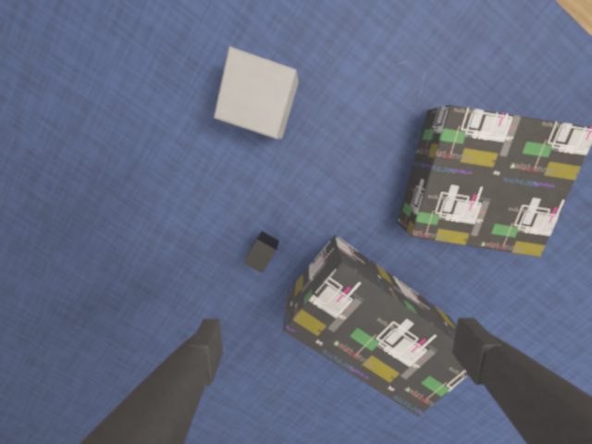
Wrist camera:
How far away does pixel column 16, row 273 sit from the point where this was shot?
Estimated at 287 mm.

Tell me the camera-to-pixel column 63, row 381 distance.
Depth: 328 mm.

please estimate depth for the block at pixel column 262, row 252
Looks like 241 mm.

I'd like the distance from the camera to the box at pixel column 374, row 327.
I'd say 216 mm.

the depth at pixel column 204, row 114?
The camera is 233 mm from pixel column 204, row 114.

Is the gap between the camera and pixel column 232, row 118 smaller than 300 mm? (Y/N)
Y.

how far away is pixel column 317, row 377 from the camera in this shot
It's roughly 309 mm from the lens.

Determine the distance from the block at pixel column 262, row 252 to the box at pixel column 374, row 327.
That's roughly 109 mm.

